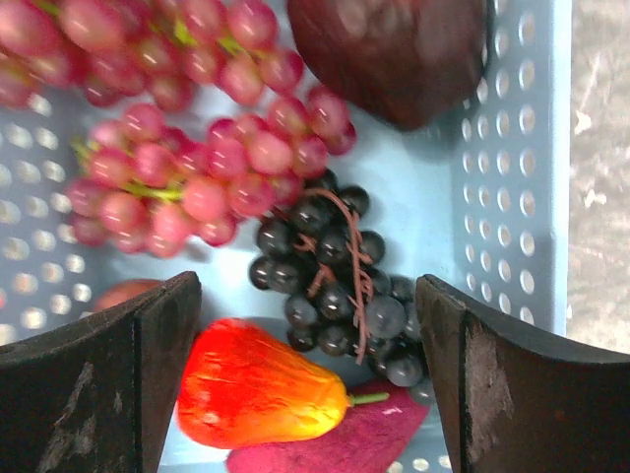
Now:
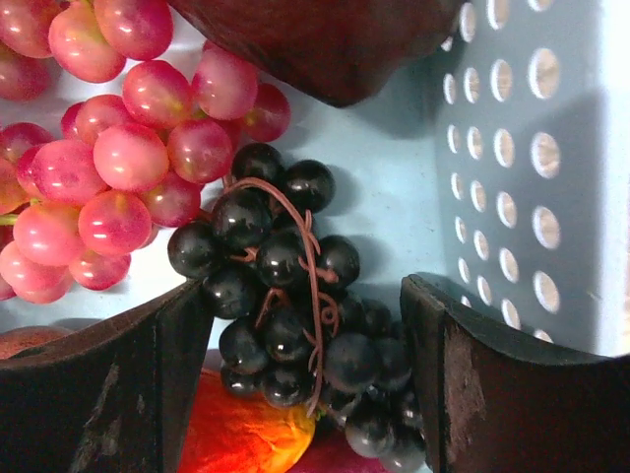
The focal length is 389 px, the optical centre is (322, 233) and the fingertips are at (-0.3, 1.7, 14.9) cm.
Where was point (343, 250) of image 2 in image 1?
[376, 241]
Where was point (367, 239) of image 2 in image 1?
[394, 238]
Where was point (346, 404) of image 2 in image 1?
[383, 347]
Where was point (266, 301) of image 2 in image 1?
[316, 278]
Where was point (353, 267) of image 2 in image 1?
[382, 252]
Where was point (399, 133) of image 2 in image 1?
[428, 160]
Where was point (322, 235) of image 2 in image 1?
[360, 233]
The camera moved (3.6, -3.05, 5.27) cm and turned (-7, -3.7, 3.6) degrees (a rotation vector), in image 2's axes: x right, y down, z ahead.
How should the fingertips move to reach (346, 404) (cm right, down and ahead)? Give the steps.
Same point in image 1: (383, 347)
Lens distortion: small
With the camera's turn undone = (383, 347) rotated by (7, 3.7, -3.6) degrees = (413, 293)
Shift in y = 293 - 404 = -111 px
Pixels from centre = 293 - 233 = 60 px
Depth = (focal length · move down - pixels from centre · move ahead) / shift = (389 · (-3.05) - 60 · 5.27) / (-111) = (-1186.45 - 316.2) / (-111) = -1502.65 / (-111) = 13.5 cm
Right of the camera = (x - centre x) · depth / focal length = (346 - 322) · 13.5 / 389 = 0.8 cm
Down from the camera = (y - centre y) · depth / focal length = (404 - 233) · 13.5 / 389 = 5.9 cm
Offset = (right, down, depth) - fingertips = (0.8, 5.9, 13.5) - (-0.3, 1.7, 14.9) = (1.1, 4.2, -1.4) cm
Is that point where the fingertips would close? maybe
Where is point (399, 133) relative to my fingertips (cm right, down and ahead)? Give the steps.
Same point in image 1: (428, 160)
Lens distortion: small
With the camera's turn undone = (428, 160) rotated by (7, 3.7, -3.6) degrees = (453, 100)
Shift in x = 453 - 399 = 54 px
Pixels from centre = 453 - 322 = 131 px
Depth = (focal length · move right - pixels from centre · move ahead) / shift = (389 · 3.6 - 131 · 5.27) / 54 = (1400.4 - 690.37) / 54 = 710.03 / 54 = 13.1 cm
Right of the camera = (x - centre x) · depth / focal length = (399 - 322) · 13.1 / 389 = 2.6 cm
Down from the camera = (y - centre y) · depth / focal length = (133 - 233) · 13.1 / 389 = -3.4 cm
Offset = (right, down, depth) - fingertips = (2.6, -3.4, 13.1) - (-0.3, 1.7, 14.9) = (2.9, -5.1, -1.8) cm
Is that point where the fingertips would close? no
